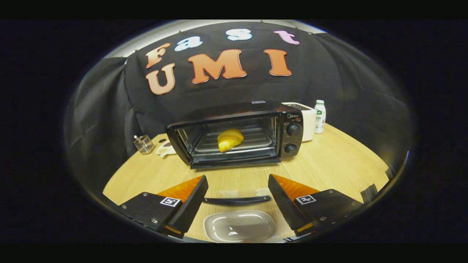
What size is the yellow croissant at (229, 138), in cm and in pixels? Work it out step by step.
Actual size ~ 8.2 cm
Endpoints: (217, 144), (241, 133)
Size in the image = sqrt((241 - 217)**2 + (144 - 133)**2) = 26 px
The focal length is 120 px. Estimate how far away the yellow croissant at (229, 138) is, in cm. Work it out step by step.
Distance from the camera = focal length * actual size / size in the image = 120 * 8.2 / 26 = 37.8 cm
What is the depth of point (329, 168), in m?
0.28
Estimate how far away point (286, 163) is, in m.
0.35
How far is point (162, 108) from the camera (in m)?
0.83
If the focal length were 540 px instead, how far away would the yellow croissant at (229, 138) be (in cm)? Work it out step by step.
Distance from the camera = focal length * actual size / size in the image = 540 * 8.2 / 26 = 170.3 cm
